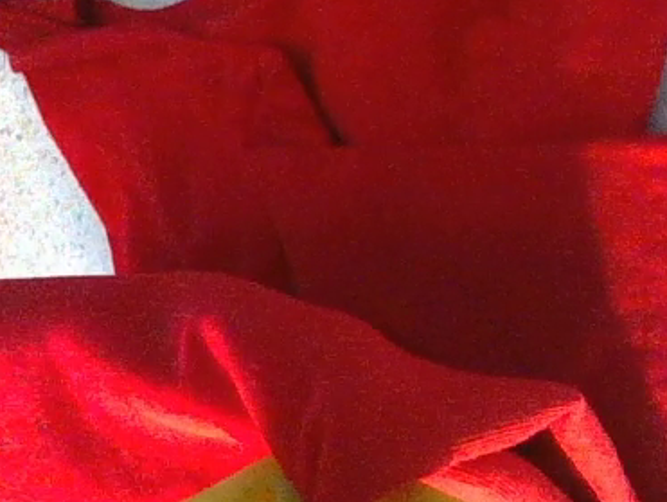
How much distance separates the camera from the red t-shirt at pixel <513, 227>? Round it. Reply in plain English.
8 in or so.
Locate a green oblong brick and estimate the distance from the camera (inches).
I don't see a green oblong brick.
Tell me the distance from the viewpoint to the surface at <47, 177>. Round it. Reply in plain English.
About 13 in.
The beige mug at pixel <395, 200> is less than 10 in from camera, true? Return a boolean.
I can't see the beige mug here.
